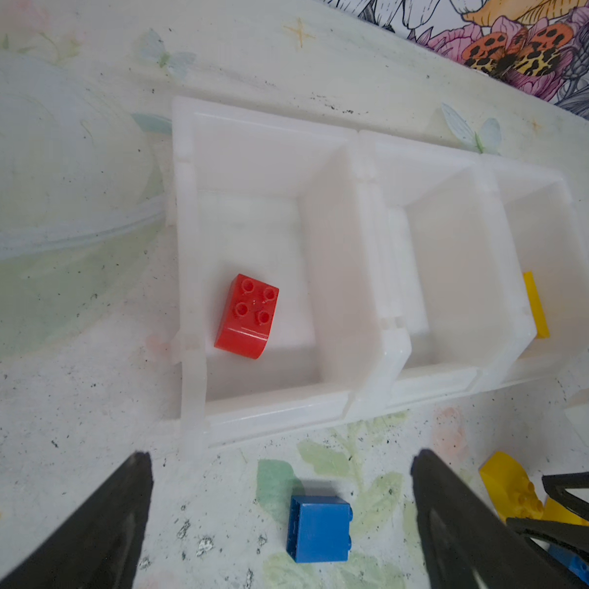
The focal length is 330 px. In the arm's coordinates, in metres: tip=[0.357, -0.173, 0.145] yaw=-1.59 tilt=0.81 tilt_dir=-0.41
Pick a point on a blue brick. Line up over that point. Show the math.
Blue brick: at (318, 528)
Where the gripper would land: (222, 429)
Error right in the picture ≈ 0.070 m
Error up in the picture ≈ -0.062 m
Picture right, in the arm's axes = (cos(yaw), sin(yaw)) = (cos(-1.59), sin(-1.59)) = (-0.019, -1.000)
Picture up, in the arm's axes = (-sin(yaw), cos(yaw)) = (1.000, -0.019)
Move = error right × picture right + error up × picture up = 0.070 × (-0.019, -1.000) + (-0.062) × (1.000, -0.019) = (-0.063, -0.069) m
Target = tip + move = (0.357, -0.173) + (-0.063, -0.069) = (0.294, -0.242) m
Distance to move = √((-0.063)² + (-0.069)²) = 0.093 m
Lined up before the move (within 0.02 m)? 0.093 ≥ 0.02, so no
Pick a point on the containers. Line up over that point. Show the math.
Containers: at (274, 412)
Where the gripper would land: (222, 429)
Error right in the picture ≈ 0.030 m
Error up in the picture ≈ 0.008 m
Picture right, in the arm's axes = (cos(yaw), sin(yaw)) = (cos(-1.59), sin(-1.59)) = (-0.019, -1.000)
Picture up, in the arm's axes = (-sin(yaw), cos(yaw)) = (1.000, -0.019)
Move = error right × picture right + error up × picture up = 0.030 × (-0.019, -1.000) + 0.008 × (1.000, -0.019) = (0.007, -0.030) m
Target = tip + move = (0.357, -0.173) + (0.007, -0.030) = (0.364, -0.203) m
Distance to move = √(0.007² + (-0.030)²) = 0.031 m
Lined up before the move (within 0.02 m)? 0.031 ≥ 0.02, so no
